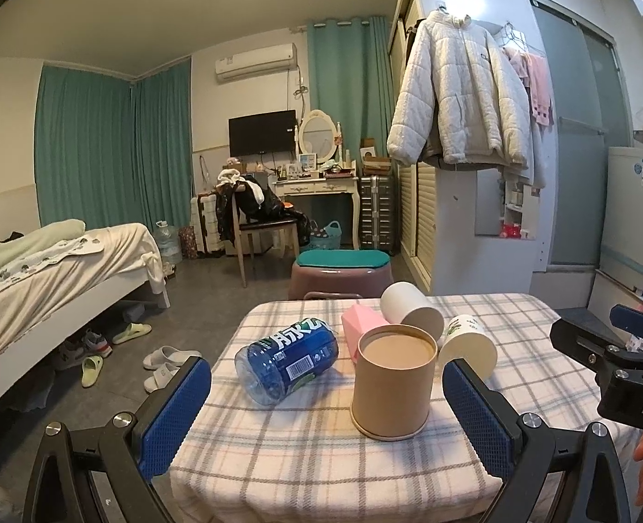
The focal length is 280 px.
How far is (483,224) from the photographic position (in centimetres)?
126.2

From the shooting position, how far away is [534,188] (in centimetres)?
121.4

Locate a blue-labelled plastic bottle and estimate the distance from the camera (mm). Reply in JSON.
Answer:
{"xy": [287, 359], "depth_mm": 286}

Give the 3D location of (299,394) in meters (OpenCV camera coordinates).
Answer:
(-0.026, 0.154, 0.306)

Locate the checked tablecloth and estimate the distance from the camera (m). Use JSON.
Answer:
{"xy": [336, 452], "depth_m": 0.222}

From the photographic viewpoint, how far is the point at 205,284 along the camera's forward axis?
212.3 centimetres

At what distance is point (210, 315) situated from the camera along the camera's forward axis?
1624 millimetres

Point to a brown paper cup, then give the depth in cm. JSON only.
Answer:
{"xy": [392, 382], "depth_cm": 21.5}

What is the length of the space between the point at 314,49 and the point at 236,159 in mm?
1468

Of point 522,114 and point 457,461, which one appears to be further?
point 522,114

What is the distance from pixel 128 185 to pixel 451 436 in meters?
4.033

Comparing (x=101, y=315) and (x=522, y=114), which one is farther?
(x=101, y=315)

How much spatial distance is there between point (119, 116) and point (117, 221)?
1.389 m

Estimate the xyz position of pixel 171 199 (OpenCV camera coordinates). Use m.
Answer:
(-1.889, -0.813, 3.181)

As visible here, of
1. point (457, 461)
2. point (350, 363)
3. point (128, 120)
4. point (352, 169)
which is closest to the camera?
point (457, 461)

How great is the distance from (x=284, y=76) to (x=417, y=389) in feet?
10.382

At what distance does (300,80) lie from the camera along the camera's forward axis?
2544 mm

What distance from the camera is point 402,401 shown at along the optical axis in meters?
0.219

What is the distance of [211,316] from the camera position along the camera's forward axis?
1610 millimetres

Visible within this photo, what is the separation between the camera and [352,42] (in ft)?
7.553

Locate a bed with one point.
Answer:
(55, 281)
